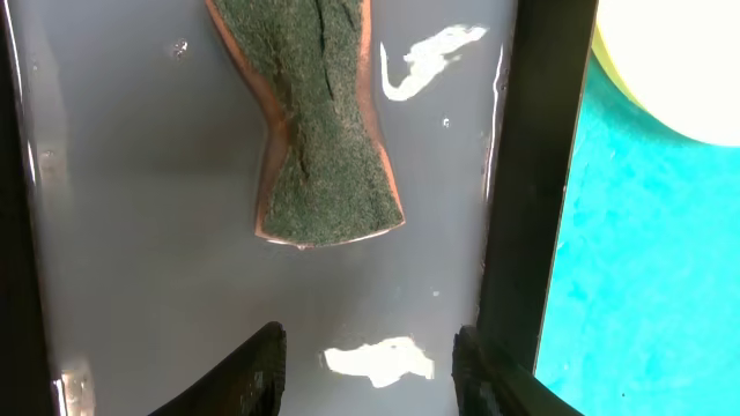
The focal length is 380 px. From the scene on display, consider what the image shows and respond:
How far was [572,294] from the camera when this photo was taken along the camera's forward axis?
0.18 meters

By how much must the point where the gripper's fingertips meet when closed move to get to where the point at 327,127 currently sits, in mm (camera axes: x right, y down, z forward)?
(-13, -59, 23)

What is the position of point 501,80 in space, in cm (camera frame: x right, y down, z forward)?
(5.2, -5.2, 15.1)

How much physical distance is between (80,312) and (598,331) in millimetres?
233

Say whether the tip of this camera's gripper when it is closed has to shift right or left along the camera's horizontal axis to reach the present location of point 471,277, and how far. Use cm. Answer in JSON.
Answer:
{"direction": "right", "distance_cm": 4.5}

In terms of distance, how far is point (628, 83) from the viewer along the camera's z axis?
0.476 ft

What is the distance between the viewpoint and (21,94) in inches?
4.80

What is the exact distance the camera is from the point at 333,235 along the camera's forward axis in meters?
0.13

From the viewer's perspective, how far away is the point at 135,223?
0.451 ft

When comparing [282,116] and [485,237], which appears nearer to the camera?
[282,116]

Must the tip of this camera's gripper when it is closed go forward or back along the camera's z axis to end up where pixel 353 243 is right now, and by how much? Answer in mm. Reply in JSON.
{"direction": "forward", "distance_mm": 60}

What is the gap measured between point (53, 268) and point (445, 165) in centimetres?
15.2

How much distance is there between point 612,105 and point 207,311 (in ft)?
0.63

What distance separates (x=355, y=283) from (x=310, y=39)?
0.10 meters

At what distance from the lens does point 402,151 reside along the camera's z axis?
15.0 cm

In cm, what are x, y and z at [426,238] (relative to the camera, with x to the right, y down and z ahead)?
(2.3, 1.3, 16.0)

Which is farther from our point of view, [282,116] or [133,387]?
[133,387]

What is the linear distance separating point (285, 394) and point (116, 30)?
155mm

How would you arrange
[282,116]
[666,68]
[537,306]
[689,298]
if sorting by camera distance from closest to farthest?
[282,116], [537,306], [666,68], [689,298]

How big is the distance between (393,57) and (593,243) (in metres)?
0.13

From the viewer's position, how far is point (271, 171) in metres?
0.13

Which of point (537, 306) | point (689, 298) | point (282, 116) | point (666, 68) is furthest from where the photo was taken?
point (689, 298)

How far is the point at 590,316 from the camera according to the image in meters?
0.19

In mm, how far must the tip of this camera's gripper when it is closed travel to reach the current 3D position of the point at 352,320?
69

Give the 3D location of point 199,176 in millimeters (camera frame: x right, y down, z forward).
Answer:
(-64, -12, 138)

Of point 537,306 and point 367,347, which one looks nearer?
point 537,306

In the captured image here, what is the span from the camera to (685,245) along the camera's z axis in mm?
188
